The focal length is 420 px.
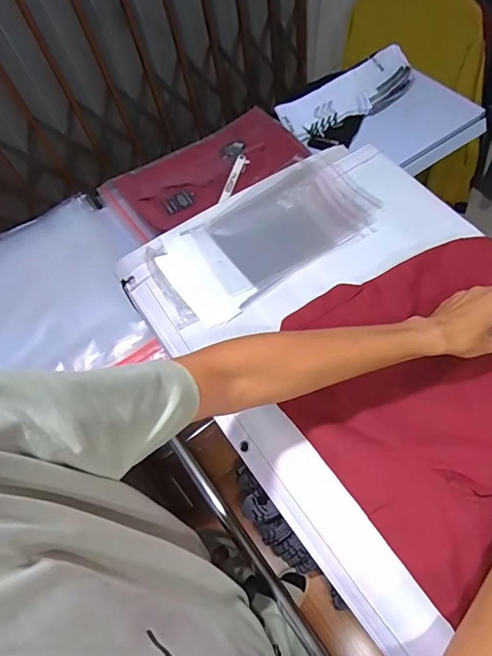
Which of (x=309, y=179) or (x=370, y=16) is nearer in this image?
(x=309, y=179)

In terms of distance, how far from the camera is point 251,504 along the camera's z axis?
48.62 inches

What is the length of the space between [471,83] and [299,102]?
0.540 metres

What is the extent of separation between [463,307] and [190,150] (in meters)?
0.678

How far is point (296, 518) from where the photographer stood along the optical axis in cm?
45.7

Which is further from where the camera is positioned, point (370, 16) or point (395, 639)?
point (370, 16)

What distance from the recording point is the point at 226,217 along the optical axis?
27.63 inches

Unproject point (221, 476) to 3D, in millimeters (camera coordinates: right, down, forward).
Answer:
(-70, 544, 1478)

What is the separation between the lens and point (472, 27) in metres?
1.036

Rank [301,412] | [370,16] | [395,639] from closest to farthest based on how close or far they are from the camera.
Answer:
1. [395,639]
2. [301,412]
3. [370,16]

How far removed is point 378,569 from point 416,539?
50 mm

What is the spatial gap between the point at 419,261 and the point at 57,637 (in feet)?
1.844

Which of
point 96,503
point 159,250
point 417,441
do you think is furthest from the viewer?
point 159,250

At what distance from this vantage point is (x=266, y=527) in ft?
4.013

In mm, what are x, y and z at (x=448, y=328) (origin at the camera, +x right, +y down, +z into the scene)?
(233, 4, 445)

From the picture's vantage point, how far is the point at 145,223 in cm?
87.1

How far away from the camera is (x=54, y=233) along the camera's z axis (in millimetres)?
886

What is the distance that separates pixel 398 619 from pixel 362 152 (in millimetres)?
690

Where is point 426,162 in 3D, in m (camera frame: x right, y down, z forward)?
(0.403, -0.351, 0.900)

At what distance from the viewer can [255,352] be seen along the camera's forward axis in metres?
0.414

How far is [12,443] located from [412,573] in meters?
0.367

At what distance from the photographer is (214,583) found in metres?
0.384
